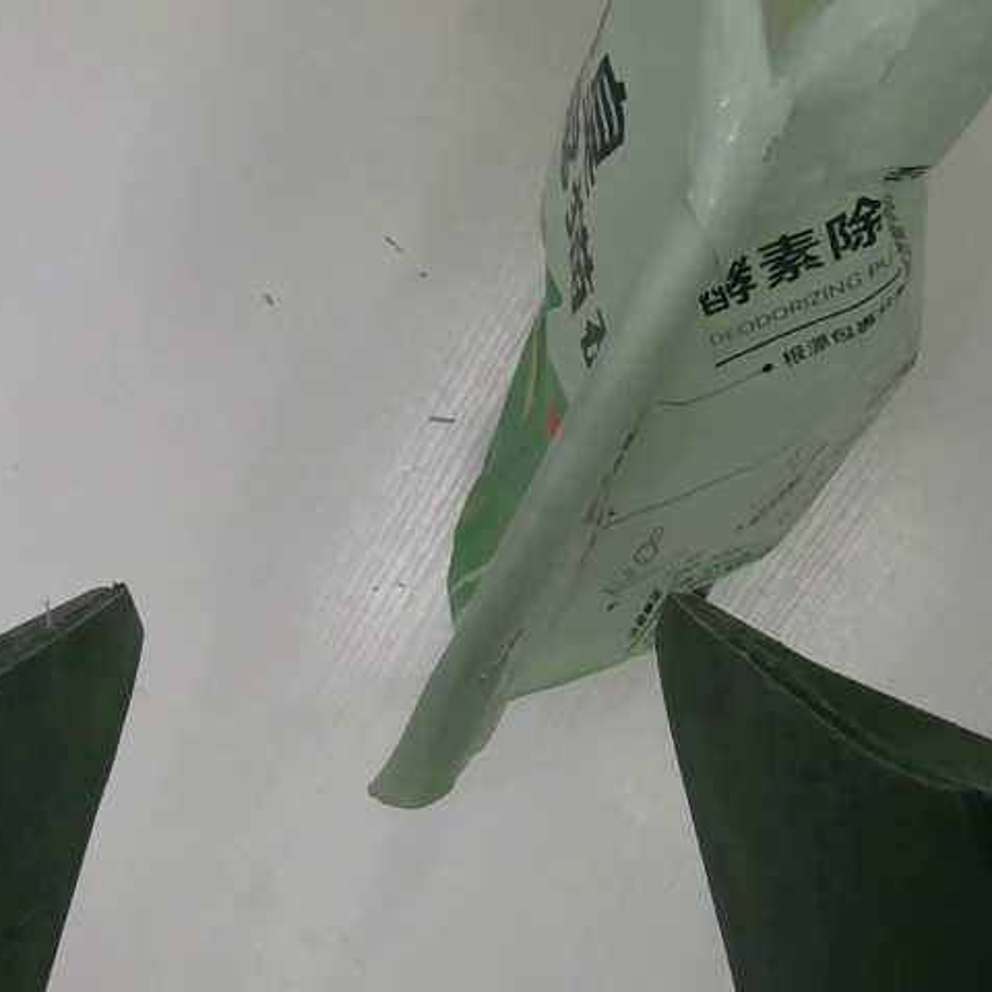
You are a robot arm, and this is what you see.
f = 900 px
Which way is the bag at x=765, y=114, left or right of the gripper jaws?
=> right
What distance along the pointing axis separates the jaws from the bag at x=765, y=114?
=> 6.2 centimeters
